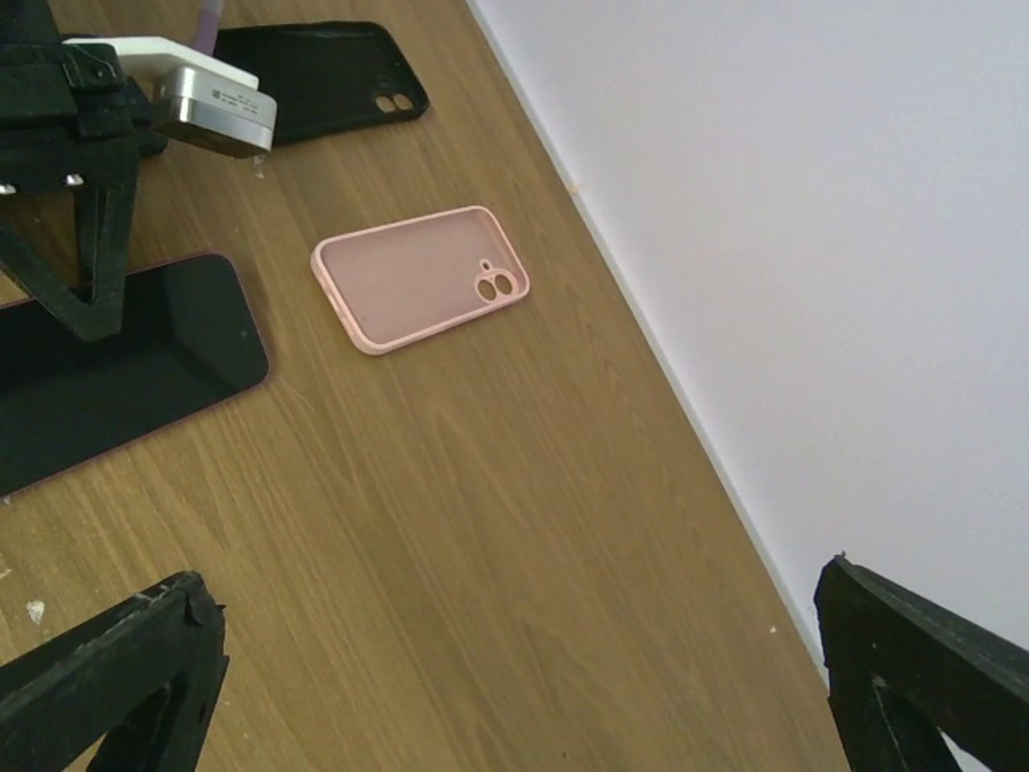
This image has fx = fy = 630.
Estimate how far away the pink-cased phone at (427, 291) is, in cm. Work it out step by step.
Actual size ≈ 7.9 cm
Opposite edges: (401, 223), (442, 330)
Apparent size = sqrt((442 - 401)^2 + (330 - 223)^2) = 115 px
Depth = focal length * actual size / apparent size = 630 * 7.9 / 115 = 43.3 cm
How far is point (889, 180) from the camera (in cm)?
40.5
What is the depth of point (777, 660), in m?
0.503
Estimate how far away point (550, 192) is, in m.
0.532
